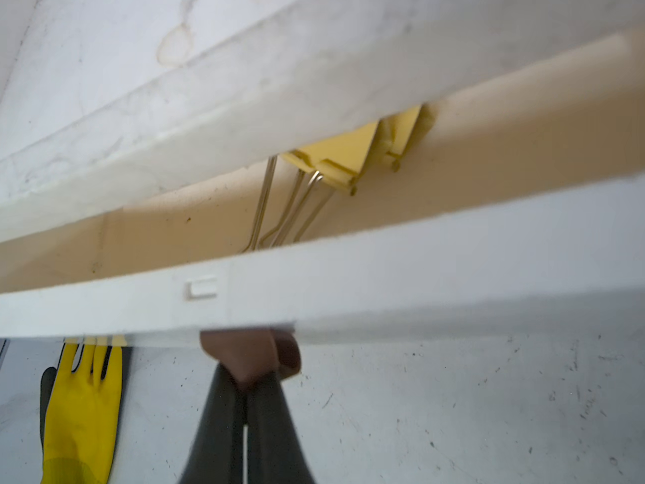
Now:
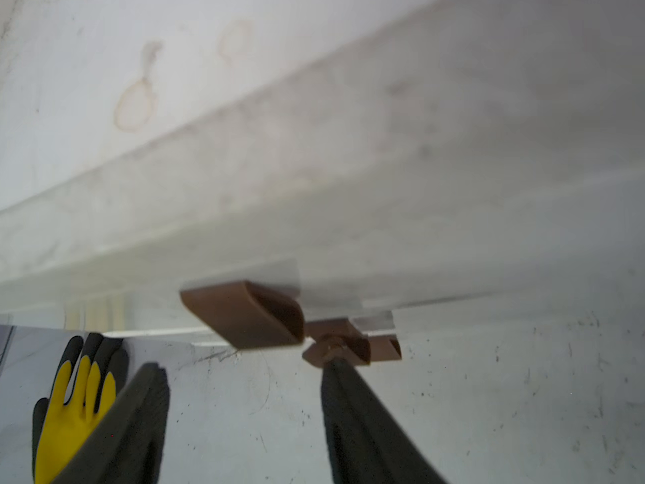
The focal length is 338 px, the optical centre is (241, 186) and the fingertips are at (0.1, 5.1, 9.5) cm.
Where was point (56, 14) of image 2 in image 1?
out of view
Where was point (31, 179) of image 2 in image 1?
[82, 113]
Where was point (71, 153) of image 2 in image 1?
[121, 87]
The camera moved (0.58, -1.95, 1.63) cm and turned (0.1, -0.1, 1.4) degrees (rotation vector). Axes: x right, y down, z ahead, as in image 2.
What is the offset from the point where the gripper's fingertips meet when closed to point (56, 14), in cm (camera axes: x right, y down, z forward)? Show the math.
In image 1: out of view, so can't triangulate
Depth ~ 13.9 cm
Right of the camera ~ -7.6 cm
Down from the camera ~ -6.6 cm
From the fingertips = (right, down, depth) - fingertips = (-7.6, -6.6, 13.9) - (0.1, 5.1, 9.5) = (-7.7, -11.7, 4.4) cm
Between the fingers? no
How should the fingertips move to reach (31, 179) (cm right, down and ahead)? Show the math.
In image 1: (82, 113)
Lens distortion: small
Without the rotation = (82, 113) rotated by (-0.1, 0.1, -1.4) degrees = (81, 118)
Disparity in y = 118 - 179 = -61 px
Pixels from centre = 118 - 186 = -68 px
Depth = (focal length * move down - pixels from centre * move ahead) / disparity = (338 * (-1.95) - (-68) * 1.63) / (-61) = (-659.1 - (-110.84)) / (-61) = -548.26 / (-61) = 9.0 cm
Right of the camera = (x - centre x) * depth / focal length = (31 - 241) * 9.0 / 338 = -5.6 cm
Down from the camera = (y - centre y) * depth / focal length = (179 - 186) * 9.0 / 338 = -0.2 cm
From the fingertips = (right, down, depth) - fingertips = (-5.6, -0.2, 9.0) - (0.1, 5.1, 9.5) = (-5.7, -5.3, -0.5) cm
Between the fingers? no
